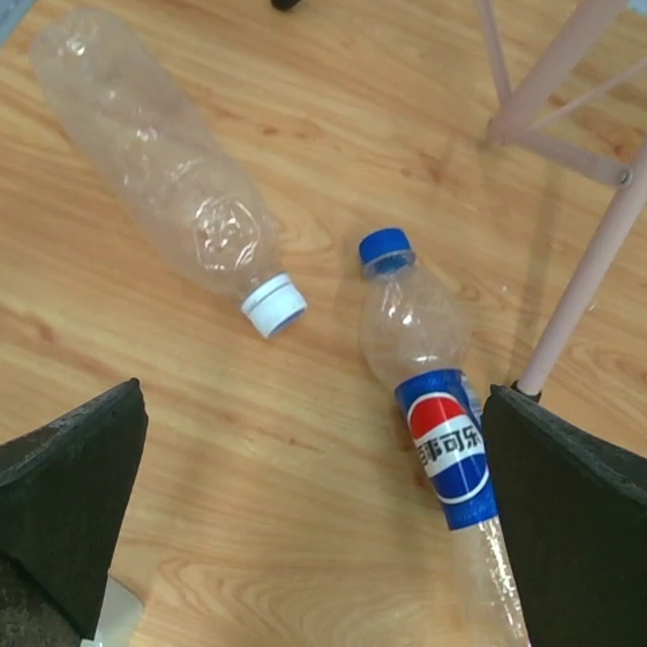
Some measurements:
Question: From the camera's viewpoint, should the bottle located at <128, 115> be moved right or left to close the sideways gap to the dark blue cap located at <386, 241>?
Answer: right

Question: Measuring distance in pixels from the image's bottom edge, which of the dark blue cap located at <386, 241> or the bottle located at <128, 115> is farther?
Answer: the bottle

Question: Scanning the camera image from right to left, does the bottle located at <128, 115> show up later than the gripper?
Answer: yes

